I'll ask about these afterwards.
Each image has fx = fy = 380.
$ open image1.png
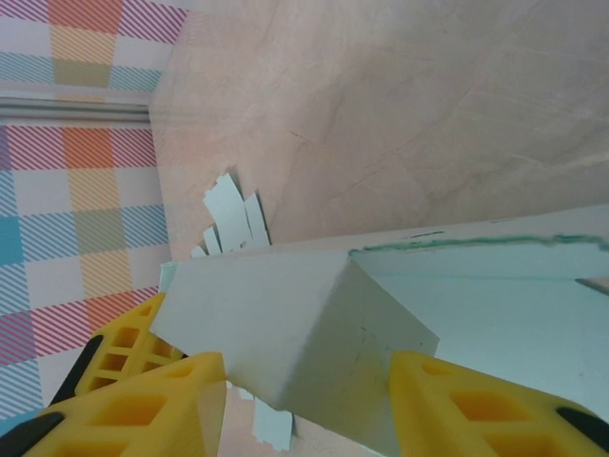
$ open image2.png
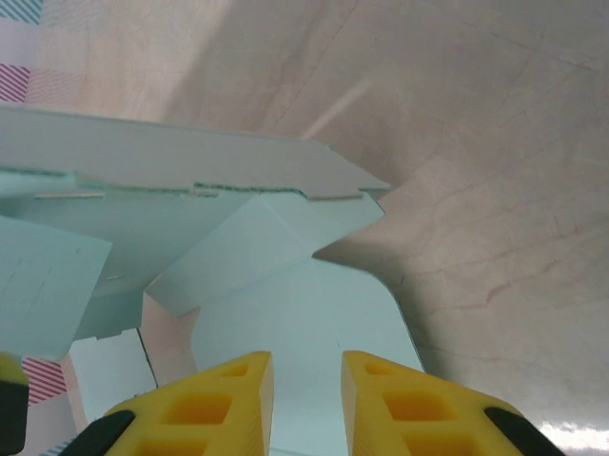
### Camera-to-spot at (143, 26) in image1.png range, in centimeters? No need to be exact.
56

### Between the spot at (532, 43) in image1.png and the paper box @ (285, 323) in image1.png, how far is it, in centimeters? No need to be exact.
17

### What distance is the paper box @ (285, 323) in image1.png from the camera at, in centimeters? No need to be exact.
9

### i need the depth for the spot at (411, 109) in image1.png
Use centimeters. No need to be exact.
23

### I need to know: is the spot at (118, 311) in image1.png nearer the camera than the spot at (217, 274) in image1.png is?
No

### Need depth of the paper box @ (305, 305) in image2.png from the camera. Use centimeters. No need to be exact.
20

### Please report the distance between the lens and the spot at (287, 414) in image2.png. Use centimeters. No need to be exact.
23

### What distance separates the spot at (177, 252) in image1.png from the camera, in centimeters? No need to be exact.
72

